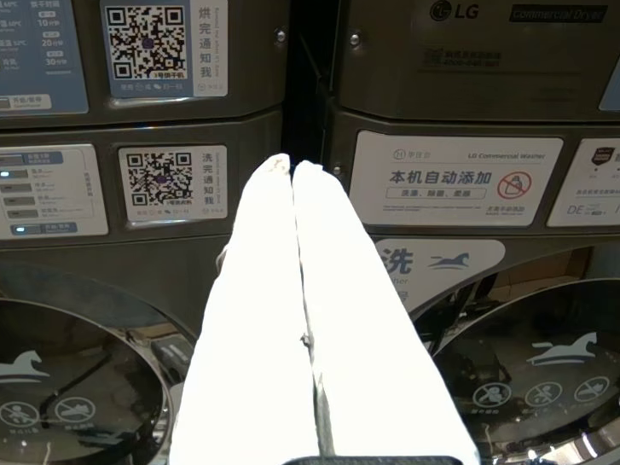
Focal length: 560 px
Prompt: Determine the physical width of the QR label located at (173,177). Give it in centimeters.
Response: about 10.1 centimeters

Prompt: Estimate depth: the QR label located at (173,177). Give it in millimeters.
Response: about 545 millimeters

